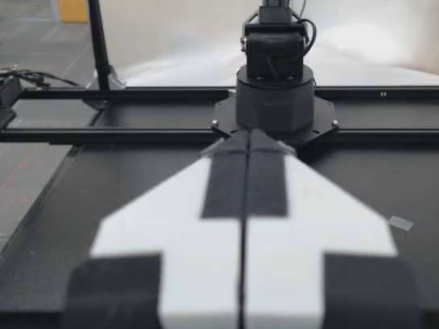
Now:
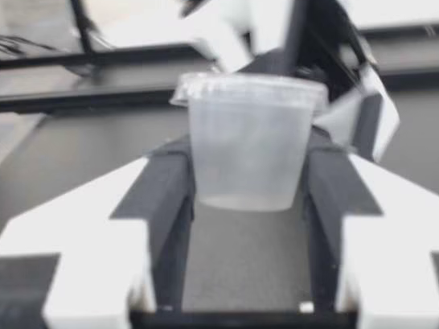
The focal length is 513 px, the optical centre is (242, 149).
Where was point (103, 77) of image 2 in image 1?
[116, 113]
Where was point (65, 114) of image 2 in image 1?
[92, 149]
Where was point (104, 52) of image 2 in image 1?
[117, 90]
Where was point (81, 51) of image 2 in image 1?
[98, 88]
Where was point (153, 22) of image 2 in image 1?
[158, 66]
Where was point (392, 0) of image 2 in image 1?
[357, 61]
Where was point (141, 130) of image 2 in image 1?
[156, 168]
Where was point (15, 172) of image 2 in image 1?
[61, 199]
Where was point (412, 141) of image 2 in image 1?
[359, 192]
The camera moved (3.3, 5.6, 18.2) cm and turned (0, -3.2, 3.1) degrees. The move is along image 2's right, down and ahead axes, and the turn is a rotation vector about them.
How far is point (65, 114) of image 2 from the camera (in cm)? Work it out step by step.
In image 1: (92, 149)
Lens distortion: small
With the camera's turn undone = (92, 149) rotated by (0, 3.2, -3.1) degrees = (123, 156)
Disparity in x = 123 − 65 = 58 px
Pixels from centre = 123 − 242 = -119 px
Depth = (focal length × move right − pixels from centre × move ahead) ÷ disparity = (513 × 3.3 − (-119) × 18.2) ÷ 58 = (1692.9 − (-2165.8)) ÷ 58 = 3858.7 ÷ 58 = 66.5 cm
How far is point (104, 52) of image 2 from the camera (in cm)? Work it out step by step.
In image 1: (117, 90)
Lens distortion: small
With the camera's turn undone = (117, 90) rotated by (0, 3.2, -3.1) degrees = (144, 97)
Disparity in y = 97 − 52 = 45 px
Pixels from centre = 97 − 149 = -52 px
Depth = (focal length × move down − pixels from centre × move ahead) ÷ disparity = (513 × 5.6 − (-52) × 18.2) ÷ 45 = (2872.8 − (-946.4)) ÷ 45 = 3819.2 ÷ 45 = 84.9 cm
